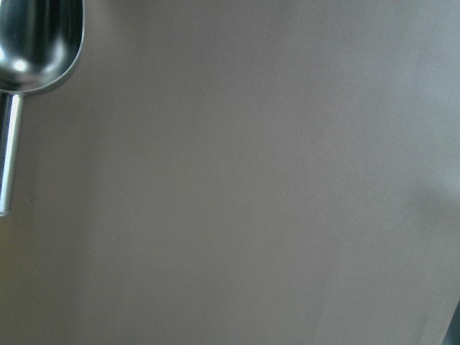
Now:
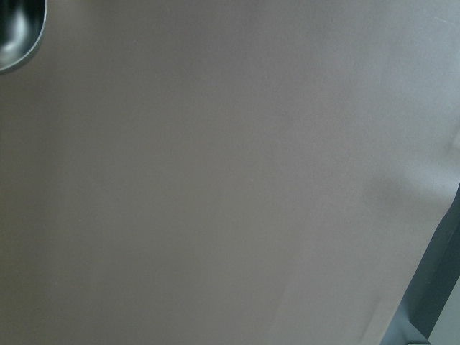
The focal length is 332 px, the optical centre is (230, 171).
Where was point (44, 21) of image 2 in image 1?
[81, 42]
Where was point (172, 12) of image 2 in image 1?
[200, 30]
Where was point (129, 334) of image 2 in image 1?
out of view
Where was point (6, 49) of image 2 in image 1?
[46, 70]
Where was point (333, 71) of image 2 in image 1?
[361, 79]
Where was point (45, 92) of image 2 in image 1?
[81, 111]
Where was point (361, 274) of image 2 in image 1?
[405, 293]
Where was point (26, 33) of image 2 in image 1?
[64, 55]
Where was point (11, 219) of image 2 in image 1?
[47, 238]
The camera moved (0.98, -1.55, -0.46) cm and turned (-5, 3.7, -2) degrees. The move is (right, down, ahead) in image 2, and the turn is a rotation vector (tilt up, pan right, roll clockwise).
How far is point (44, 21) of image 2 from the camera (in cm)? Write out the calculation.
Same point in image 1: (81, 42)
Lens distortion: small
With the camera's turn undone = (81, 42) rotated by (5, -3.7, 2) degrees = (53, -4)
Disparity in y = -4 − 21 = -25 px
Pixels from centre = -4 − 171 = -175 px
Depth = (focal length × move down − pixels from centre × move ahead) / disparity = (332 × (-1.55) − (-175) × (-0.46)) / (-25) = (-514.6 − 80.5) / (-25) = -595.1 / (-25) = 23.8 cm
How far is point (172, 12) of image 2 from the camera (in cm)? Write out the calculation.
Same point in image 1: (200, 30)
Lens distortion: small
With the camera's turn undone = (200, 30) rotated by (5, -3.7, 2) degrees = (182, -8)
Disparity in y = -8 − 12 = -20 px
Pixels from centre = -8 − 171 = -179 px
Depth = (focal length × move down − pixels from centre × move ahead) / disparity = (332 × (-1.55) − (-179) × (-0.46)) / (-20) = (-514.6 − 82.34) / (-20) = -596.94 / (-20) = 29.8 cm
